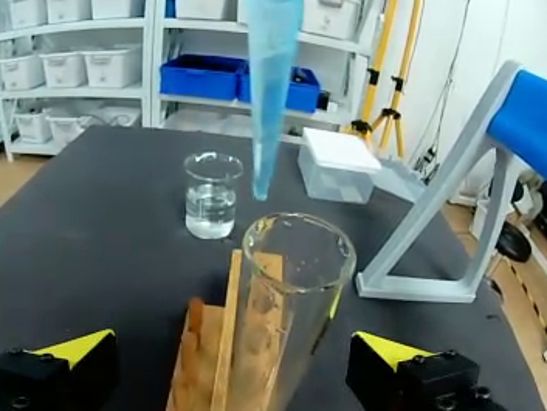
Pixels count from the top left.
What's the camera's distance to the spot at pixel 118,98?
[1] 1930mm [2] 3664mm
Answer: [1] 1930mm
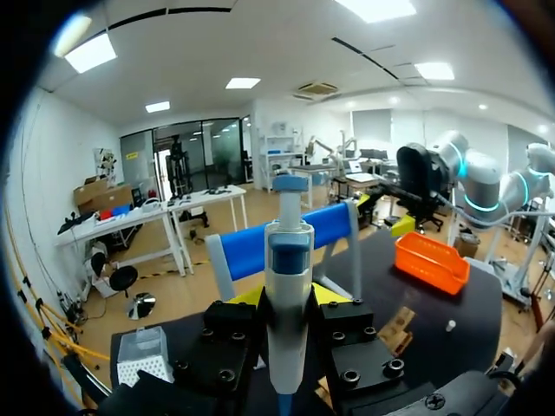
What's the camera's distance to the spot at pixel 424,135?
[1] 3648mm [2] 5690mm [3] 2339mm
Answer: [1] 3648mm
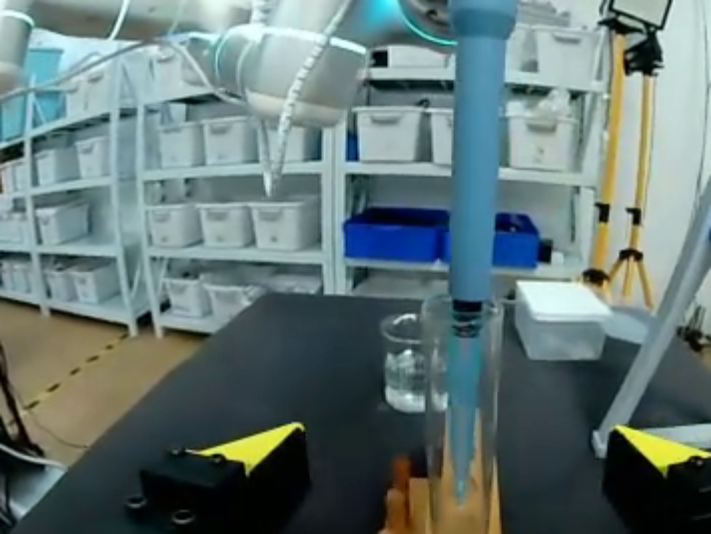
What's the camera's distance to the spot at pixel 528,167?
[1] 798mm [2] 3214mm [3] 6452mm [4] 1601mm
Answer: [4] 1601mm
